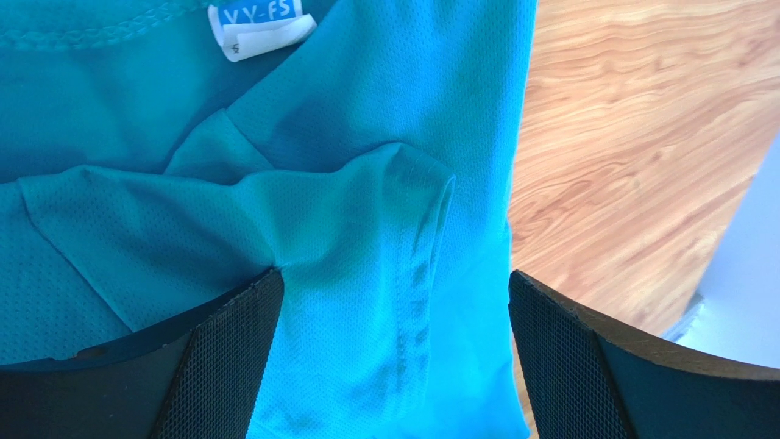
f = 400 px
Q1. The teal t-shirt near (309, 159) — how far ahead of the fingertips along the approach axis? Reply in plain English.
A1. 2.0 centimeters ahead.

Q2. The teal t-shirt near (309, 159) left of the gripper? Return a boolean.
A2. True

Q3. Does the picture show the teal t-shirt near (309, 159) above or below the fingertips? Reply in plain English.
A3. The teal t-shirt near (309, 159) appears above the fingertips in the picture.

